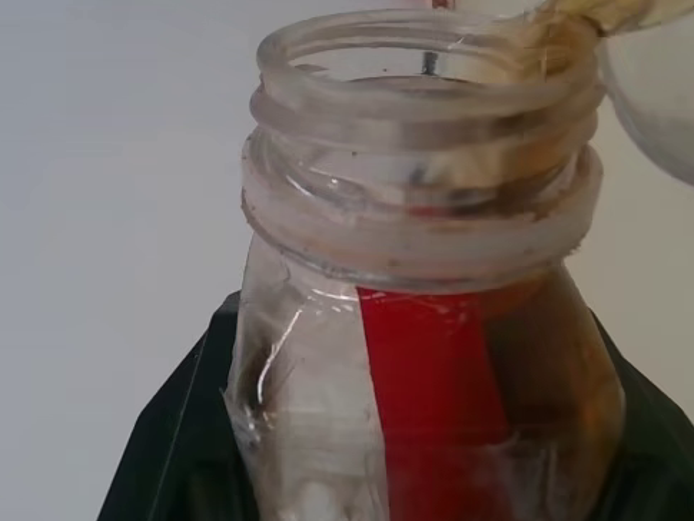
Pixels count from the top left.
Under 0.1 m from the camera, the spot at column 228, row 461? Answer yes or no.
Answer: yes
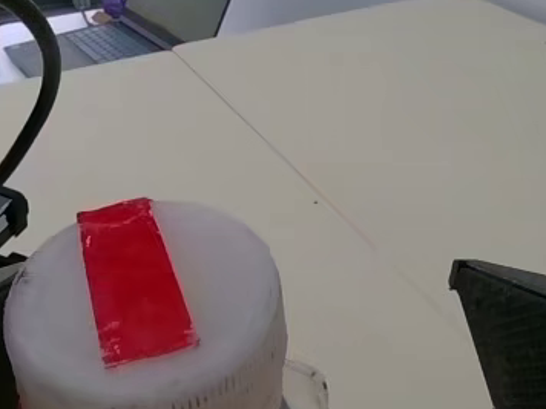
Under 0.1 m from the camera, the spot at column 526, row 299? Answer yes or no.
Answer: yes
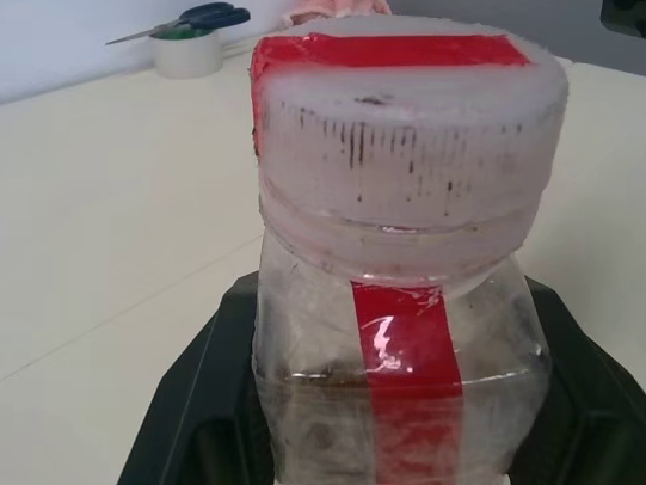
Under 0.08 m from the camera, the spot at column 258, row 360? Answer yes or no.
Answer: yes
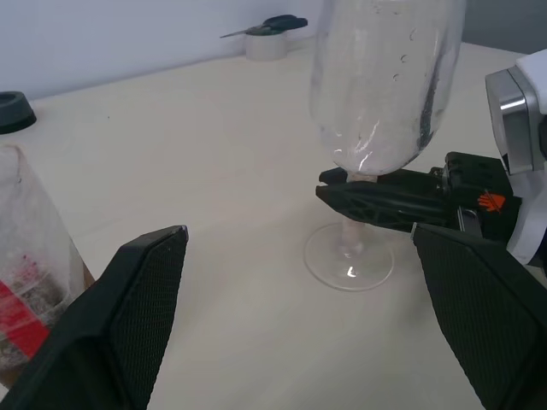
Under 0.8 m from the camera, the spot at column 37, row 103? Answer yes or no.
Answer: yes
